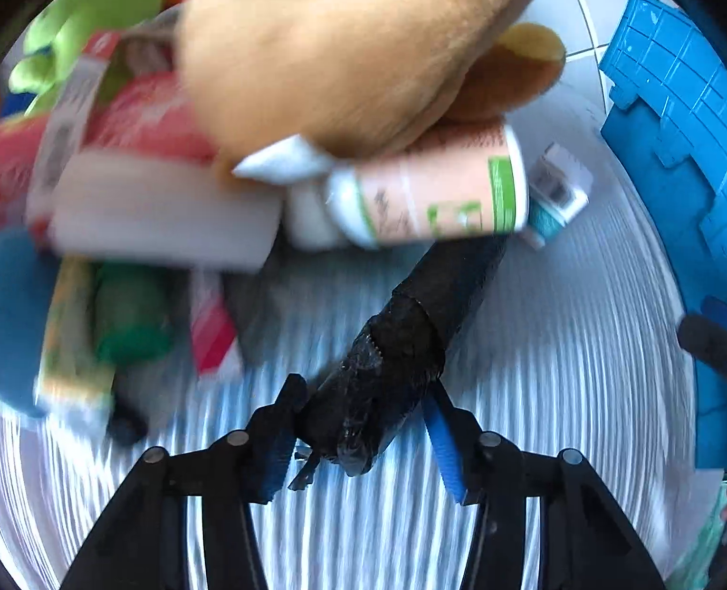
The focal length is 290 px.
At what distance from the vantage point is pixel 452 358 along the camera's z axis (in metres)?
0.117

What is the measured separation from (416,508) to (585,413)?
9.9 centimetres

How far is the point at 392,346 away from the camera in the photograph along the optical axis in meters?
0.090

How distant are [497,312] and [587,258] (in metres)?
0.094

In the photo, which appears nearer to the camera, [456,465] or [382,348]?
[456,465]

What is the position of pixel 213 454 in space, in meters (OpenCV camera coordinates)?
(-0.040, 0.042, 0.062)

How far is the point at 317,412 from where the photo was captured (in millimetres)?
87

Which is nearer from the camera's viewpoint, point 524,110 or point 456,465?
point 456,465

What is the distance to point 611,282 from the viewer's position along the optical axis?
14.6cm

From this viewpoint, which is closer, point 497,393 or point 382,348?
point 382,348

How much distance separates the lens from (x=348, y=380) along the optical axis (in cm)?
8.6

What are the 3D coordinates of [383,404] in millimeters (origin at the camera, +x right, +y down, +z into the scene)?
(6, 33, 84)

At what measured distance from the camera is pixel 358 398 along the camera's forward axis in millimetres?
82

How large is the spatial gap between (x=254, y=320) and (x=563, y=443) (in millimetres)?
156

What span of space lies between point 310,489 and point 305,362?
51 mm

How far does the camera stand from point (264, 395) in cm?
10.4

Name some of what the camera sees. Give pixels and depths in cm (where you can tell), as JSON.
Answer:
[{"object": "pink-labelled bottle", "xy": [437, 191]}, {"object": "black cylinder", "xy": [400, 348], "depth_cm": 9.0}]

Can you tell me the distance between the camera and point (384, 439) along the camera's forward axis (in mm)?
84
